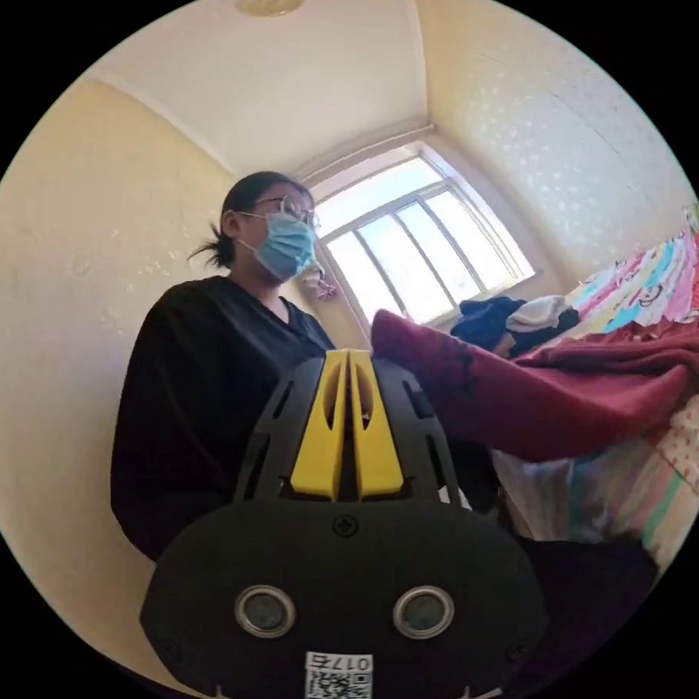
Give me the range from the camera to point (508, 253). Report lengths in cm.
Maybe 197.4 centimetres.
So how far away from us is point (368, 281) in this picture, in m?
It's roughly 2.460 metres from the lens.
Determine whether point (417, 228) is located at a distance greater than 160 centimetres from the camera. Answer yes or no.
Yes
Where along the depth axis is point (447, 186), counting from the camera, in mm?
Roughly 2240 millimetres.
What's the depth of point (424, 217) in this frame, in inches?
Roughly 91.9 inches from the viewpoint.
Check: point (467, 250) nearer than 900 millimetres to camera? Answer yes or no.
No
